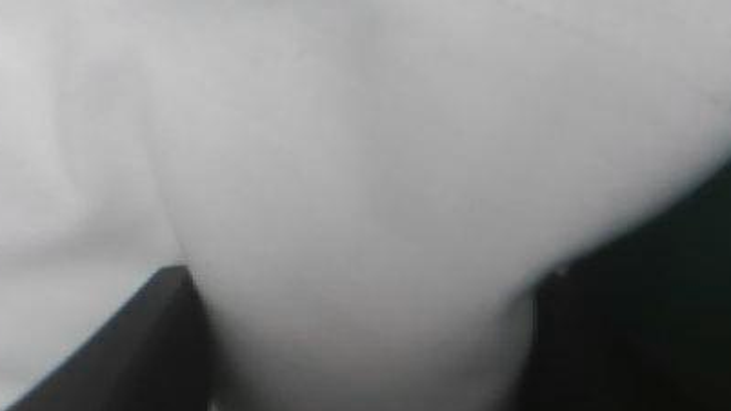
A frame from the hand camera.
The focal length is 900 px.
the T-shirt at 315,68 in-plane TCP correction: left: 1 cm / up: 4 cm
